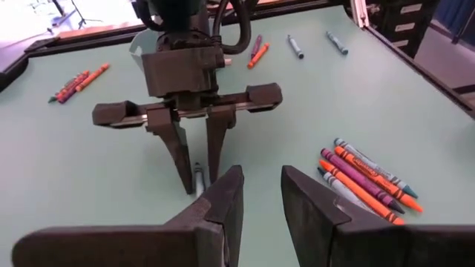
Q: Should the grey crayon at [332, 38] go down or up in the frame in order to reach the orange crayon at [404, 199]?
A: down
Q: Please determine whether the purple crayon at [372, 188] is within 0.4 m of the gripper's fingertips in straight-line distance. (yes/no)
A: yes
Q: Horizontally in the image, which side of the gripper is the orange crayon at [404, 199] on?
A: right
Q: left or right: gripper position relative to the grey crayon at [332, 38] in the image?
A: left
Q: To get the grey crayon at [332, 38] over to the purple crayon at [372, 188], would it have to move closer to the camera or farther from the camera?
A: closer
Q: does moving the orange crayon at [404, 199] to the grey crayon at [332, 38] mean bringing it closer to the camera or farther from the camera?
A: farther
